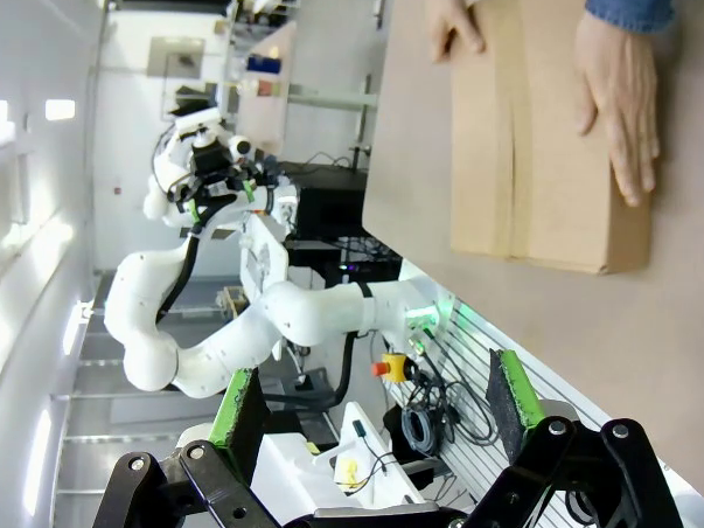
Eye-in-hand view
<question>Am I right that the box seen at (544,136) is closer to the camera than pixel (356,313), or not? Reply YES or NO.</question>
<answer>YES</answer>
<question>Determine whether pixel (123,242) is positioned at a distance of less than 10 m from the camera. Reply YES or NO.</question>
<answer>YES</answer>
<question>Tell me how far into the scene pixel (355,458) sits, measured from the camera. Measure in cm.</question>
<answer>around 110.5 cm</answer>
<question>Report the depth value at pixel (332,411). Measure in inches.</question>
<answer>around 133.1 in</answer>
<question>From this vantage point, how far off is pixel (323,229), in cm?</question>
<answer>around 204.1 cm</answer>
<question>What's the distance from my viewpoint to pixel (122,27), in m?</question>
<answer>around 4.172 m</answer>
